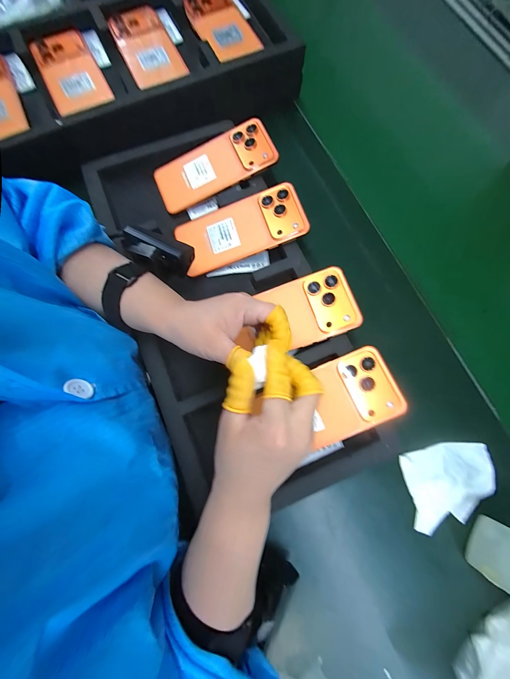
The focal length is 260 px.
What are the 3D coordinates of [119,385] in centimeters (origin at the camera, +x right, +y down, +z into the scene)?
(-12.3, 4.2, 23.5)

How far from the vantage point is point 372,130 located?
746 millimetres

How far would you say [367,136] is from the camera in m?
0.77

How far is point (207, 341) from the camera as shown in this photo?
0.715 feet

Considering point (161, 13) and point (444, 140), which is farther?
point (444, 140)

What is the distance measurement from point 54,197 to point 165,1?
0.40 metres

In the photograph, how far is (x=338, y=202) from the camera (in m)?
0.39

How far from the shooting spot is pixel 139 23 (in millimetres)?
378

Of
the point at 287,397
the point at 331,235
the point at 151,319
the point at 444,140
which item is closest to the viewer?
the point at 287,397

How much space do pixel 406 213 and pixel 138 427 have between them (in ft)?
3.05

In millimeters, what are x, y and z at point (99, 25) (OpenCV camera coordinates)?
(-221, -447, 368)

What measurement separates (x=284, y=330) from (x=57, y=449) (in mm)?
185

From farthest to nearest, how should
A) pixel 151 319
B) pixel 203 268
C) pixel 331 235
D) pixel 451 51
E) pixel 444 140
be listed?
pixel 444 140
pixel 451 51
pixel 331 235
pixel 203 268
pixel 151 319

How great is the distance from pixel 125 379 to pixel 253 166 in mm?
308

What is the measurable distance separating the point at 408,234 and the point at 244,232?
721mm

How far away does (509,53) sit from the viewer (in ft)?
1.60

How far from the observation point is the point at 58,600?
118mm

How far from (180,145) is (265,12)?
9.66 inches

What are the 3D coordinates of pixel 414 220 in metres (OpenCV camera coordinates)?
(0.486, -0.363, 0.786)

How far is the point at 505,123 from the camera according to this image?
0.51 meters

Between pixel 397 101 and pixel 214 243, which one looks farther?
pixel 397 101

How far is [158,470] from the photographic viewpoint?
0.22 meters

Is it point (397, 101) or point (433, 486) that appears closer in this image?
point (433, 486)
